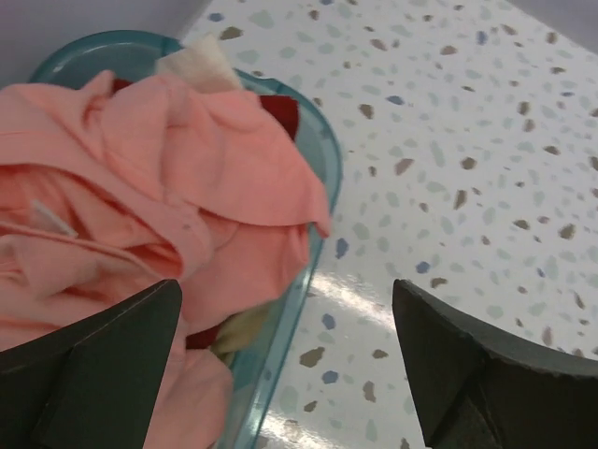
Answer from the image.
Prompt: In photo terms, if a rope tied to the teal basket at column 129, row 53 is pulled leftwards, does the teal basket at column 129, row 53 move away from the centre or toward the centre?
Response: away from the centre

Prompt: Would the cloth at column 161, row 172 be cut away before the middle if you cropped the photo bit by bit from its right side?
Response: no

